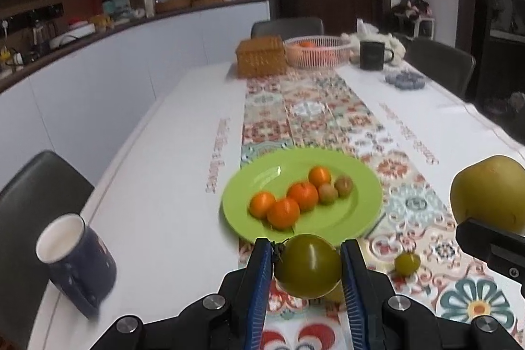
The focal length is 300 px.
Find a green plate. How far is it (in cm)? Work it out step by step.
Location: (273, 172)
Edges: (222, 193), (382, 198)
Size in the image = sqrt((382 - 222)**2 + (198 - 193)**2) = 160 px
True size ~ 22.1 cm
Depth = focal length * true size / size in the image = 300 * 22.1 / 160 = 41.4 cm
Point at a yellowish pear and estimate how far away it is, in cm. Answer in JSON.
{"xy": [494, 192], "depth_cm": 11.7}
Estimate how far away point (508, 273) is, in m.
0.10
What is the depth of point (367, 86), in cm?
81.0
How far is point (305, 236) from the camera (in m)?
0.11
